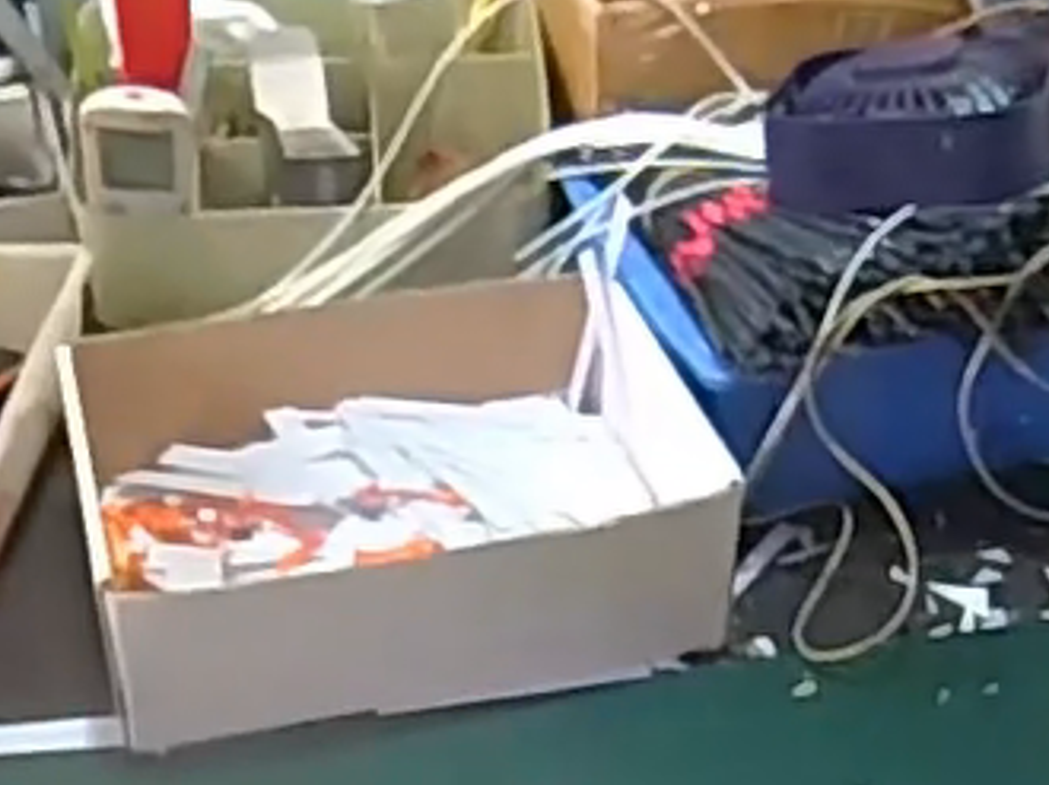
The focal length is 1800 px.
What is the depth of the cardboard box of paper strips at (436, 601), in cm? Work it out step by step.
Endpoints: (89, 567), (740, 471)
Real size ≈ 26.9 cm
Size in the image = √((740 - 89)² + (567 - 471)²) = 658 px
Depth = focal length × real size / size in the image = 1800 × 26.9 / 658 = 73.6 cm
